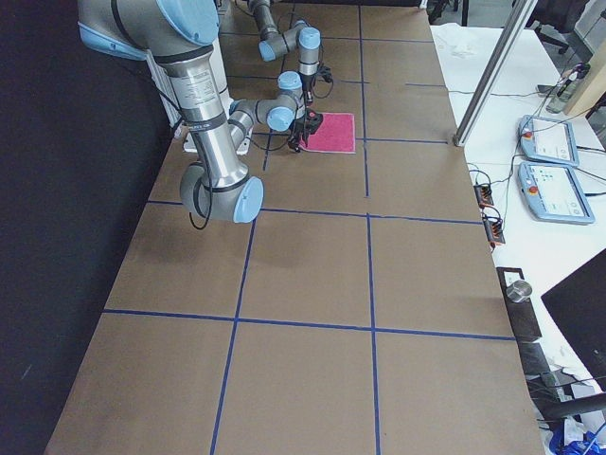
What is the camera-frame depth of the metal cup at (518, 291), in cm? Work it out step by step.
Opposite edges: (506, 291), (531, 291)
True size ≈ 7.5 cm
Size in pixels = 531 − 506 = 25 px
Focal length ≈ 350 px
Distance = focal length × true size ÷ size in pixels = 350 × 7.5 ÷ 25 = 105.0 cm
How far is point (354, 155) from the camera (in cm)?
140.9
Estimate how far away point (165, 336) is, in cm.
99.8
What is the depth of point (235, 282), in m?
1.093
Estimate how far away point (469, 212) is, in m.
1.243
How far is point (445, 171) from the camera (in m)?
1.363
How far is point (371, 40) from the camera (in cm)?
193.3
